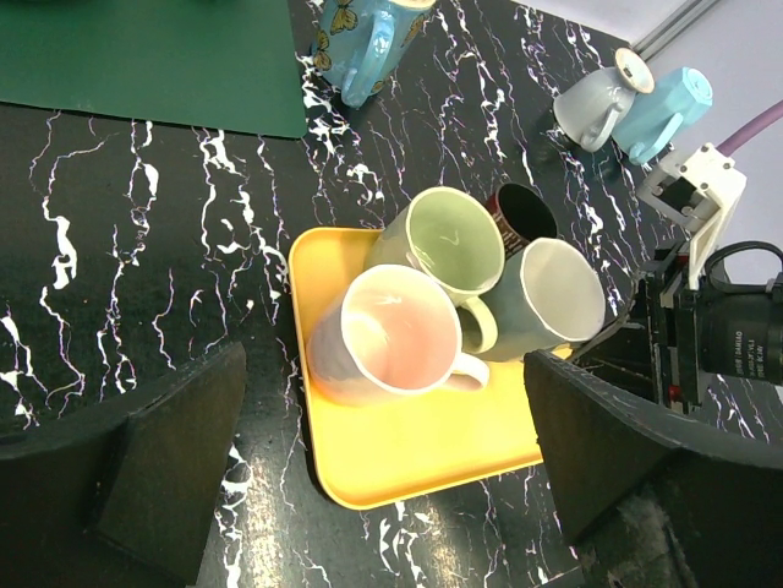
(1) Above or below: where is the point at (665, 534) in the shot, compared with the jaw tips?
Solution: In the shot, the point at (665, 534) is below the jaw tips.
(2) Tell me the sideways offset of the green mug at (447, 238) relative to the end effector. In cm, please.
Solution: Roughly 4.6 centimeters right for the green mug at (447, 238).
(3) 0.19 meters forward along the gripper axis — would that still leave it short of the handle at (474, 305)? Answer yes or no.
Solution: no
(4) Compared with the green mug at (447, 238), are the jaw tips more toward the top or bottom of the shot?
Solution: The jaw tips are nearer the bottom of the shot than the green mug at (447, 238).
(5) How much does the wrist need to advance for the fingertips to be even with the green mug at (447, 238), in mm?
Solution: Something like 218 millimeters.
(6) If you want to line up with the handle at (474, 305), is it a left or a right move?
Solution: The answer is right.
